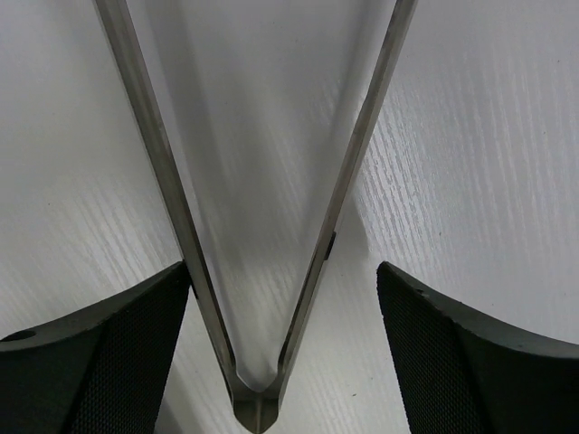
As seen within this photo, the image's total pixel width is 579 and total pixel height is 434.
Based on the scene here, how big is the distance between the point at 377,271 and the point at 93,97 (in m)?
0.135

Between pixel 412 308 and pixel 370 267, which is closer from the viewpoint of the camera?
pixel 412 308

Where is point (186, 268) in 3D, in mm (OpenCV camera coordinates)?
(-42, 20, 146)

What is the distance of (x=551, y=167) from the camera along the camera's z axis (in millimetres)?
149

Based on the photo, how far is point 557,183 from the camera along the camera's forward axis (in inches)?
5.97

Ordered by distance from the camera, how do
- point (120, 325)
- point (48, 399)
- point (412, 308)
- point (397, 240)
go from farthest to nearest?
1. point (397, 240)
2. point (412, 308)
3. point (120, 325)
4. point (48, 399)

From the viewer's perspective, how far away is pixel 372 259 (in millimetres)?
161

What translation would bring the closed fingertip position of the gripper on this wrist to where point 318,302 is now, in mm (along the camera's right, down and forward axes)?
(18, 19, 18)

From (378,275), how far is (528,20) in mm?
112

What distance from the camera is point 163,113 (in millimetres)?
137

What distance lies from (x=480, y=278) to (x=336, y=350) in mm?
78

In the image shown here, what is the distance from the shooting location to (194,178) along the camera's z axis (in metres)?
0.146

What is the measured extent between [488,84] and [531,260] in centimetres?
8.4

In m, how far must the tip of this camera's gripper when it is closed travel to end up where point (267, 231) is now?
0.017

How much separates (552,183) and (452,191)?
4.4 cm

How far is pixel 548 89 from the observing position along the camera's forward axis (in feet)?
0.455

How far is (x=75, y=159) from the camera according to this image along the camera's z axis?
0.142 metres

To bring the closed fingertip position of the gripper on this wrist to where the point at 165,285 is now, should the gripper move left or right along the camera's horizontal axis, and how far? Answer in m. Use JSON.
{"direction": "left", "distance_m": 0.038}

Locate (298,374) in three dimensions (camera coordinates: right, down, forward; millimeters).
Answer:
(5, 80, 182)

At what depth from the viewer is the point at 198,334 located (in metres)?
0.172

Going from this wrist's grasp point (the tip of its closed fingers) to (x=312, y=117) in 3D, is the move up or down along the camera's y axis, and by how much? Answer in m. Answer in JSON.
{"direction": "up", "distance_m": 0.061}

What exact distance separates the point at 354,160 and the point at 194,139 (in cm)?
6.5

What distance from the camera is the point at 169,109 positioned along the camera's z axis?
0.450 ft

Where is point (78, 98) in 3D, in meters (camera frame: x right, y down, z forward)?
(-0.081, -0.047, 0.135)

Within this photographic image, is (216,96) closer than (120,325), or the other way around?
(120,325)

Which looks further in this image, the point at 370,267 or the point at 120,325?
the point at 370,267

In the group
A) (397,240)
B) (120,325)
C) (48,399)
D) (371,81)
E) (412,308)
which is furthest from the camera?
(397,240)
